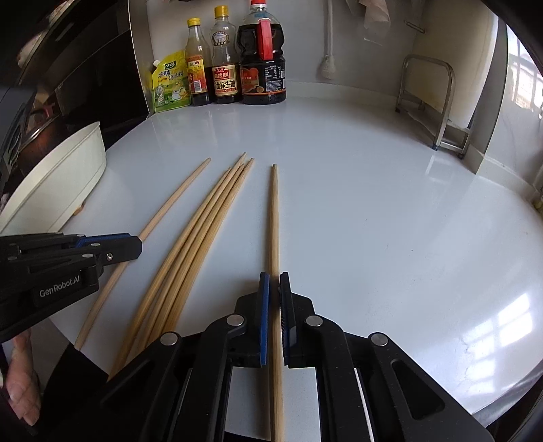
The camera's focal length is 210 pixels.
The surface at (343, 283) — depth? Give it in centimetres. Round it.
roughly 13 centimetres
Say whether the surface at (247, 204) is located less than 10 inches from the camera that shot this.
yes
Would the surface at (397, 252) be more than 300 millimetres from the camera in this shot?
no
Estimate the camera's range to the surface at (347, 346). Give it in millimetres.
roughly 60 millimetres
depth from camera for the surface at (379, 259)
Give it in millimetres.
roughly 140 millimetres
